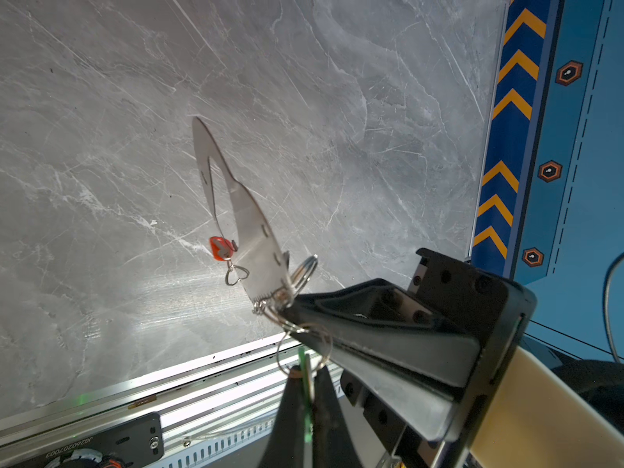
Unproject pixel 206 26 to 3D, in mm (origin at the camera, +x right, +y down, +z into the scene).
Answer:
(-128, -236, 314)

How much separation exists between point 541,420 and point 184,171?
370mm

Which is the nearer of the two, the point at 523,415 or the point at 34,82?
the point at 523,415

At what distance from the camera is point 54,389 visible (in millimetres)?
312

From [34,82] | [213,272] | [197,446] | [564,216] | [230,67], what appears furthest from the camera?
[564,216]

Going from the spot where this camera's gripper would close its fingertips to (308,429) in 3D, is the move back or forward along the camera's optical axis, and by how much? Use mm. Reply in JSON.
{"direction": "back", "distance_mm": 22}

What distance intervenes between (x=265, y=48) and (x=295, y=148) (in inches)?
5.07

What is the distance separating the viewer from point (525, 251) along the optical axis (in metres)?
0.681

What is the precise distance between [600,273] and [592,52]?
434 mm

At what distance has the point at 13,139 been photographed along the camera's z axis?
0.253 meters

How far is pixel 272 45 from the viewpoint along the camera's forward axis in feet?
1.168

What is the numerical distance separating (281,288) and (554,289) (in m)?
0.806

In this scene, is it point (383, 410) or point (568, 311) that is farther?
point (568, 311)

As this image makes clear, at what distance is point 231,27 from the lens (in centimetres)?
32.7

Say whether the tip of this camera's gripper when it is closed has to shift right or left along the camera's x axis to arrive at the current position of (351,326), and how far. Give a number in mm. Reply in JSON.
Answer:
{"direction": "right", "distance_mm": 18}

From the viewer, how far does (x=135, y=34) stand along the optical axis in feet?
0.926

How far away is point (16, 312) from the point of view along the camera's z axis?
280 millimetres

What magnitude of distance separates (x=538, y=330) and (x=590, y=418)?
77.0 centimetres

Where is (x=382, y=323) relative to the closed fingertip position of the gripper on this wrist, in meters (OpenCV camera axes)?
(0.031, -0.014, 0.017)

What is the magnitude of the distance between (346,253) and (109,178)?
1.206 feet

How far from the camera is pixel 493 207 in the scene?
0.732 m

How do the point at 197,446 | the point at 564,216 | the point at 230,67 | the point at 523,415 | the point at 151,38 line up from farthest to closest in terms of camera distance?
the point at 564,216
the point at 197,446
the point at 230,67
the point at 151,38
the point at 523,415

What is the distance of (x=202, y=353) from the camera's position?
39.4cm

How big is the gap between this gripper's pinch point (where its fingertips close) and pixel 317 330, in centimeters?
1.7

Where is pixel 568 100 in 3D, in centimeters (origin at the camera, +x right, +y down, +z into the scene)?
(56.7, -27.5, 58.2)

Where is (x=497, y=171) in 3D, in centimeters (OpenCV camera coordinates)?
(50.3, -16.0, 71.6)

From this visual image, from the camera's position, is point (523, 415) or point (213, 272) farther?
point (213, 272)
